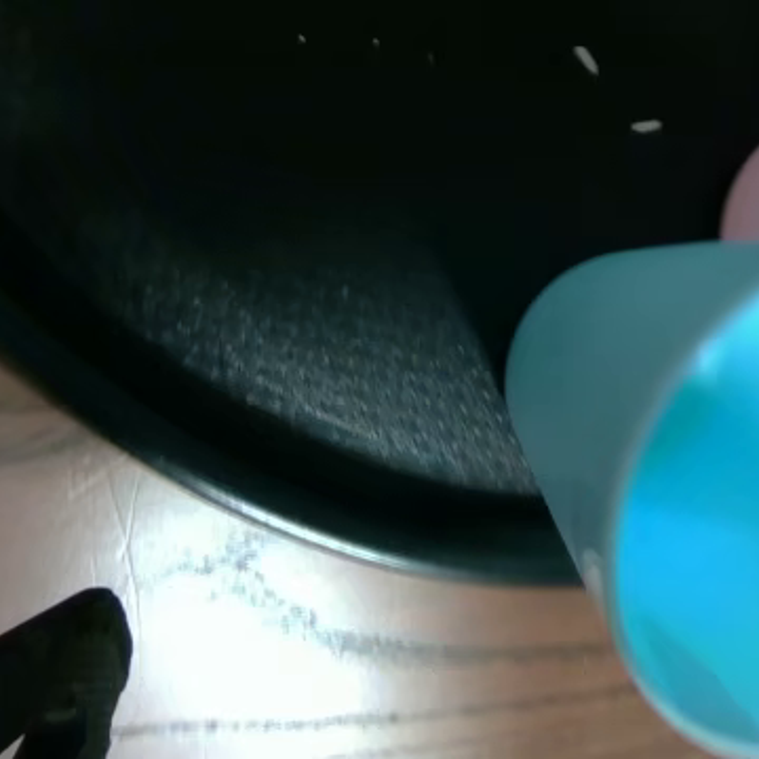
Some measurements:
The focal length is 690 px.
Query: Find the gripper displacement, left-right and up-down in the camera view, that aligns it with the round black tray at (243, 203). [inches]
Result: Correction is 1.6 inches to the left and 1.7 inches up.
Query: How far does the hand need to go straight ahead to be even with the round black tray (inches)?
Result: 2.6 inches or so.
